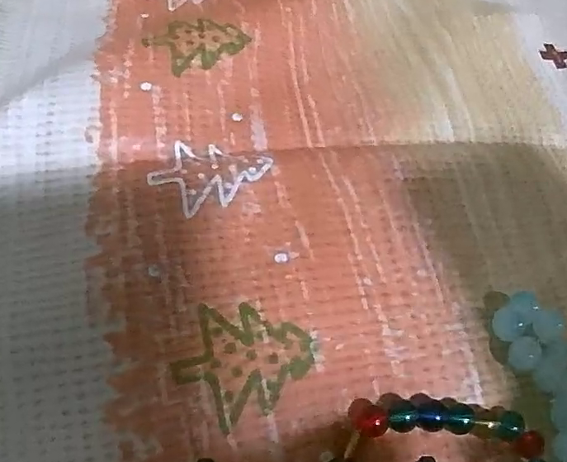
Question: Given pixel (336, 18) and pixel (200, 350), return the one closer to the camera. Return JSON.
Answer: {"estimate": "pixel (200, 350)"}

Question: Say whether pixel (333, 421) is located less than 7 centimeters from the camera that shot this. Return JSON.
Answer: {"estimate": false}

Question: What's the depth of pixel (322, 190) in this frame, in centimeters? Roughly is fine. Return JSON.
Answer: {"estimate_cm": 18}

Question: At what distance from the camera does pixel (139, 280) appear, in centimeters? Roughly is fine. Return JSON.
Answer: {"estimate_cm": 15}

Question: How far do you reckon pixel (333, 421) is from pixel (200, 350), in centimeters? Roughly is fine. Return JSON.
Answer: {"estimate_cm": 4}

